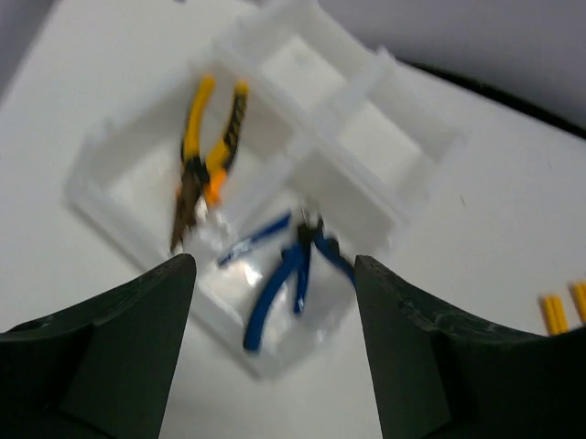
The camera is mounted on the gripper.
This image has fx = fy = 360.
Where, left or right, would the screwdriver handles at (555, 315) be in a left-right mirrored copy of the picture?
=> Left.
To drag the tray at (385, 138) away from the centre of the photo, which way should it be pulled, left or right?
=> Right.
